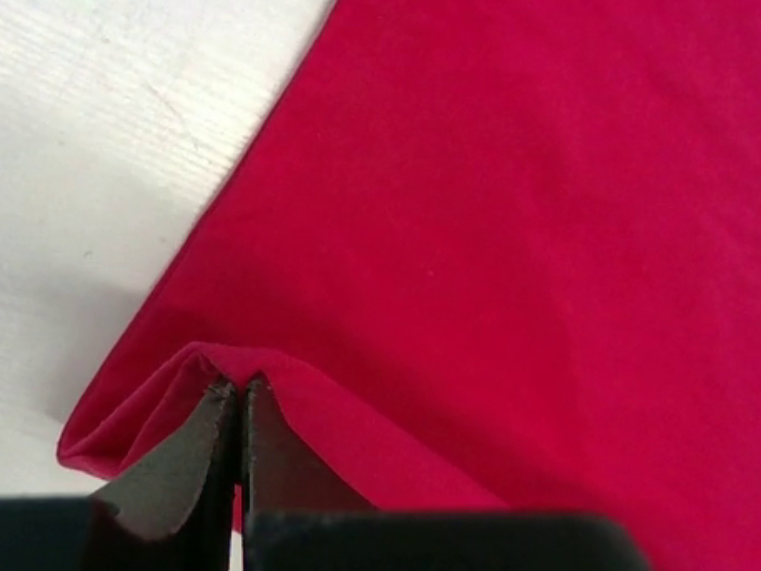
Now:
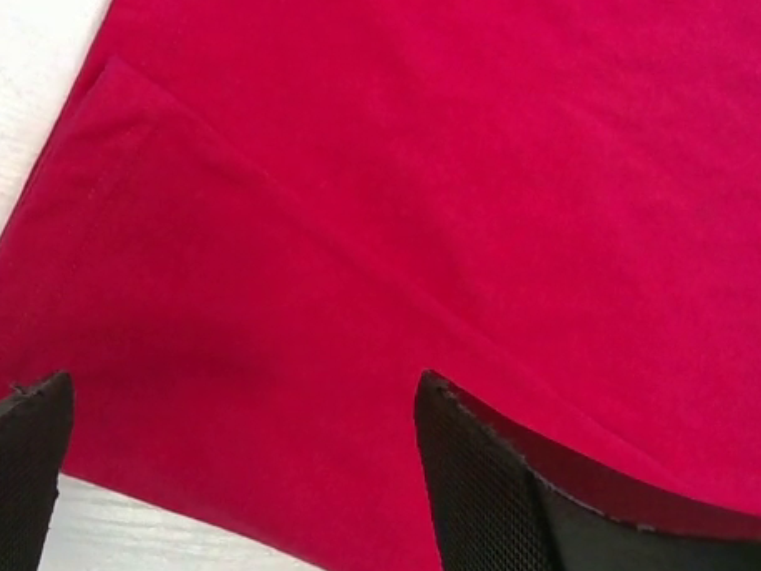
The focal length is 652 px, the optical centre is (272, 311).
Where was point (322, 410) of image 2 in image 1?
[415, 473]
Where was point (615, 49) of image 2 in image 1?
[758, 163]
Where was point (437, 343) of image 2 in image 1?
[529, 424]
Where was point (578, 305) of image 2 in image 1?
[665, 404]
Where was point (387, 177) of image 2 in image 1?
[517, 265]
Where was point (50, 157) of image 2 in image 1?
[217, 214]
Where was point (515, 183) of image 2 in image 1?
[633, 284]
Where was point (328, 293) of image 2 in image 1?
[442, 368]
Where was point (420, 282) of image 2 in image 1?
[527, 366]
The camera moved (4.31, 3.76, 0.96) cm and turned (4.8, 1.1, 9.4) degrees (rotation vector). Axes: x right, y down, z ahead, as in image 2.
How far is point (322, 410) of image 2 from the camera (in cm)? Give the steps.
Match in image 1: (415, 473)
Lens distortion: small
Corrected for the turn = (415, 473) rotated by (-4.8, -1.1, -9.4) degrees = (435, 506)
Parallax in x = 435 - 322 = 113 px
Pixels from centre = 435 - 272 = 163 px
Depth = (focal length · move right - pixels from centre · move ahead) / parallax = (652 · 4.31 - 163 · 0.96) / 113 = (2810.12 - 156.48) / 113 = 2653.64 / 113 = 23.5 cm
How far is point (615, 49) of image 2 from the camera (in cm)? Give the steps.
Match in image 1: (758, 163)
Lens distortion: too large to triangulate
Estimated depth ≈ 26.2 cm
